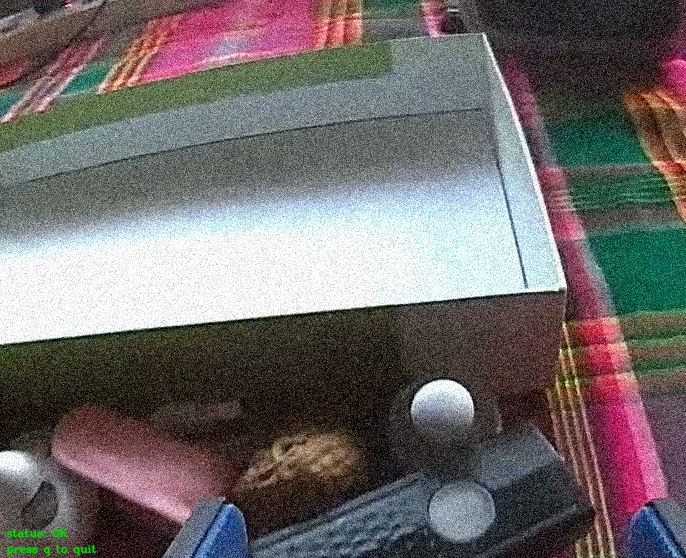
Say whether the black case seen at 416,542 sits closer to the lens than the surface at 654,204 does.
Yes.
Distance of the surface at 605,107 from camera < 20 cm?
No.
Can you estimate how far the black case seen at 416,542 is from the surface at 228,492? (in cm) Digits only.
4.6
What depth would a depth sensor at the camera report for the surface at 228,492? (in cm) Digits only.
13.6
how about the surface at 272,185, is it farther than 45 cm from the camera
No.
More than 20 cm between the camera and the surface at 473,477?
No.
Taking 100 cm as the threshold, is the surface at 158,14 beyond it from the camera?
No.
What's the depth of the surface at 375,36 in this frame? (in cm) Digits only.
34.0
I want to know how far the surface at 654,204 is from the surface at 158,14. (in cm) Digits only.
39.7
